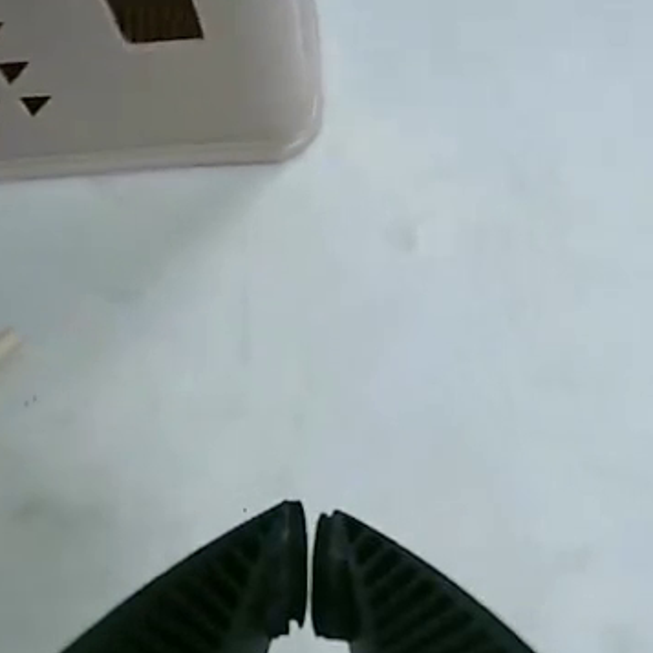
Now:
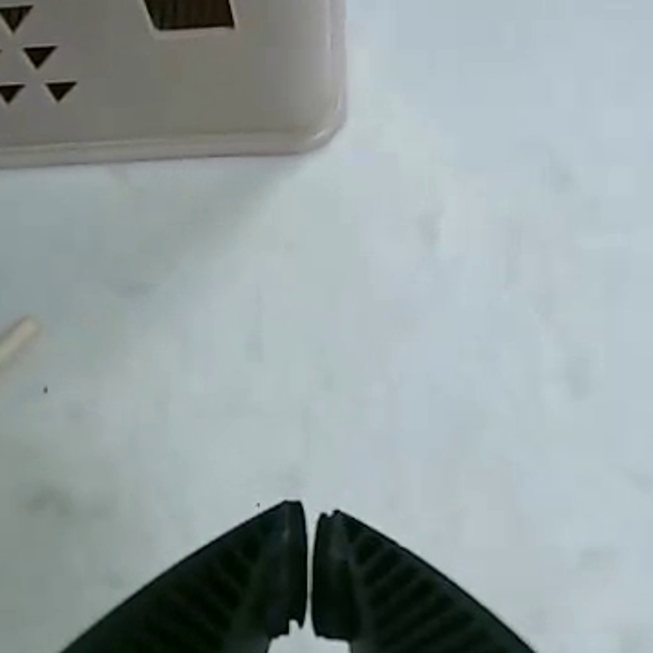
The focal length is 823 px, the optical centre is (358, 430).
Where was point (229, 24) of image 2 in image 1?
[198, 35]
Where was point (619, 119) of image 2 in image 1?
[591, 117]
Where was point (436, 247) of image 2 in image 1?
[414, 249]
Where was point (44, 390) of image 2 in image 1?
[32, 399]
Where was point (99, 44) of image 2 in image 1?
[73, 59]
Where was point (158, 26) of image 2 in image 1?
[129, 39]
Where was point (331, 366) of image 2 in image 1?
[314, 370]
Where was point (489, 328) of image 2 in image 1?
[468, 327]
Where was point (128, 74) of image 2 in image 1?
[103, 86]
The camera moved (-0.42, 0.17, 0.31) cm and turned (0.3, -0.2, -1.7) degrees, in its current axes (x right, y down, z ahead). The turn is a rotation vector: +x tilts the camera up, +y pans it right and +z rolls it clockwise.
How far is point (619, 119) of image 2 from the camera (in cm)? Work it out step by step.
Match in image 1: (591, 117)
Lens distortion: small
With the camera's turn undone = (591, 117) rotated by (-0.3, 0.2, 1.7) degrees = (603, 129)
Shift in x = 603 - 619 = -16 px
Pixels from centre = 603 - 358 = 245 px
Depth = (focal length * move right - pixels from centre * move ahead) / shift = (823 * (-0.42) - 245 * 0.31) / (-16) = (-345.66 - 75.95) / (-16) = -421.61 / (-16) = 26.4 cm
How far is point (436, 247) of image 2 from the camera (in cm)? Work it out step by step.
Match in image 1: (414, 249)
Lens distortion: small
With the camera's turn undone = (414, 249) rotated by (-0.3, 0.2, 1.7) degrees = (422, 255)
Shift in x = 422 - 436 = -14 px
Pixels from centre = 422 - 358 = 64 px
Depth = (focal length * move right - pixels from centre * move ahead) / shift = (823 * (-0.42) - 64 * 0.31) / (-14) = (-345.66 - 19.84) / (-14) = -365.5 / (-14) = 26.1 cm
